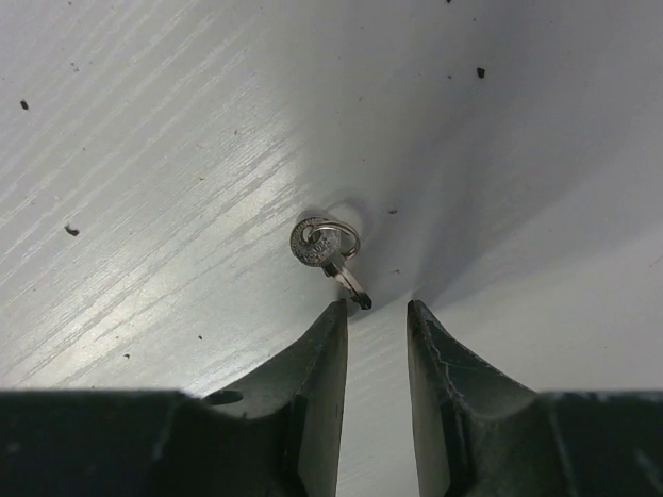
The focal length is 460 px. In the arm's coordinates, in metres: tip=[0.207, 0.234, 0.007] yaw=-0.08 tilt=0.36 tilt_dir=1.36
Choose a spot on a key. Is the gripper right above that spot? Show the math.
Key: at (315, 238)
Spot straight below the gripper: (375, 305)
Gap right in the picture ≈ -0.018 m
Gap up in the picture ≈ 0.026 m
Picture right, in the arm's axes = (cos(yaw), sin(yaw)) = (cos(-0.08), sin(-0.08)) = (0.997, -0.080)
Picture up, in the arm's axes = (-sin(yaw), cos(yaw)) = (0.080, 0.997)
Move = gap right × picture right + gap up × picture up = -0.018 × (0.997, -0.080) + 0.026 × (0.080, 0.997) = (-0.016, 0.027) m
Target = tip + move = (0.207, 0.234) + (-0.016, 0.027) = (0.191, 0.261) m
Distance to move = √((-0.016)² + 0.027²) = 0.031 m
Lined up (within 0.02 m)? 0.031 ≥ 0.02, so no
